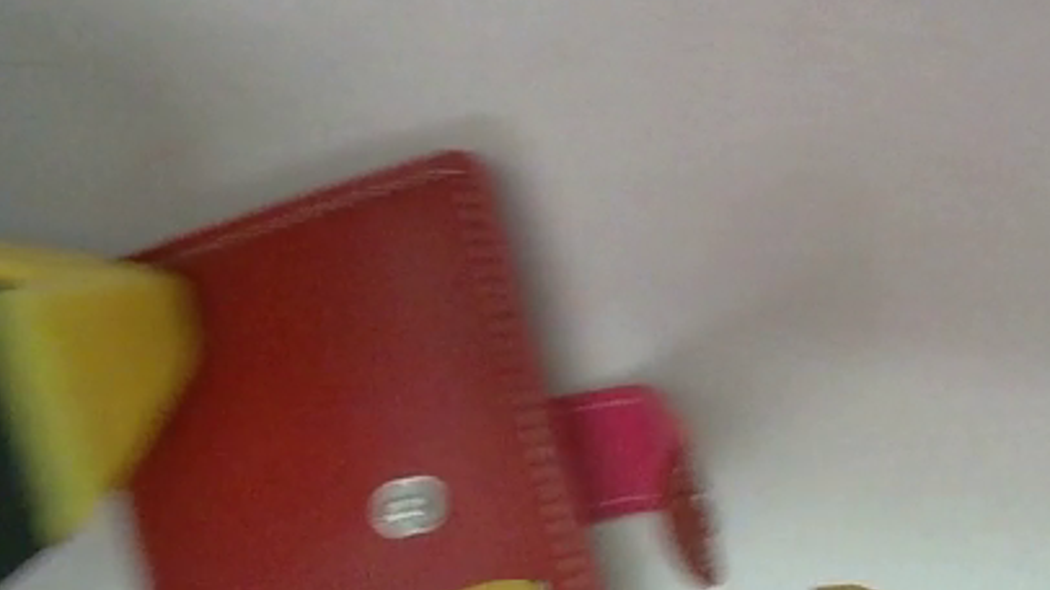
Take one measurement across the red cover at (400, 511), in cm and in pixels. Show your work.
Real size ≈ 7.1 cm
Endpoints: (151, 579), (566, 466)
Size in pixels = sqrt((566 - 151)^2 + (579 - 466)^2) = 430 px
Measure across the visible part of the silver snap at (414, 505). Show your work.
Real size ≈ 1.2 cm
Endpoints: (371, 505), (446, 505)
Size in pixels = 446 - 371 = 75 px
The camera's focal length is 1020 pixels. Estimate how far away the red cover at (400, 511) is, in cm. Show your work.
Depth = focal length * real size / size in pixels = 1020 * 7.1 / 430 = 16.8 cm
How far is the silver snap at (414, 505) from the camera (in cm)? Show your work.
Depth = focal length * real size / size in pixels = 1020 * 1.2 / 75 = 16.3 cm
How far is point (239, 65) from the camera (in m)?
0.175
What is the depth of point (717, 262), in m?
0.167
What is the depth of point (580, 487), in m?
0.165
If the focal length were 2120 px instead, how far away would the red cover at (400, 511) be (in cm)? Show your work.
Depth = focal length * real size / size in pixels = 2120 * 7.1 / 430 = 35.0 cm
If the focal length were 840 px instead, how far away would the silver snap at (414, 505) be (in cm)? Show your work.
Depth = focal length * real size / size in pixels = 840 * 1.2 / 75 = 13.4 cm
